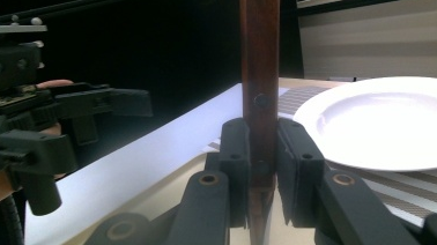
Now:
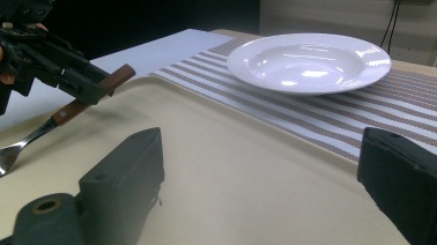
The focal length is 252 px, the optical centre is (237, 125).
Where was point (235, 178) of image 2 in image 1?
out of view
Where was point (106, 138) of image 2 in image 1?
hidden
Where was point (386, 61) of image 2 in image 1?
out of view
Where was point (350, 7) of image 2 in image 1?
[401, 24]
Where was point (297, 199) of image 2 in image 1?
out of view
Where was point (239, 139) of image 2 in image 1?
hidden
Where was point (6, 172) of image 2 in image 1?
out of view
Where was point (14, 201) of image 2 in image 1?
out of view
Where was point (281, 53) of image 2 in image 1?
[350, 108]
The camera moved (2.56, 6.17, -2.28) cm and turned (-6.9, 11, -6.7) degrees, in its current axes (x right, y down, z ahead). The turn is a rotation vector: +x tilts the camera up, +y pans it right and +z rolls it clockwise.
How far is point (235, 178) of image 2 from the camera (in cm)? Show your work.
Match in image 1: out of view, so can't triangulate
Depth ≈ 21.1 cm
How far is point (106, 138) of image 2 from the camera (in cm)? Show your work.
Match in image 1: hidden, so can't triangulate
Depth ≈ 27.4 cm
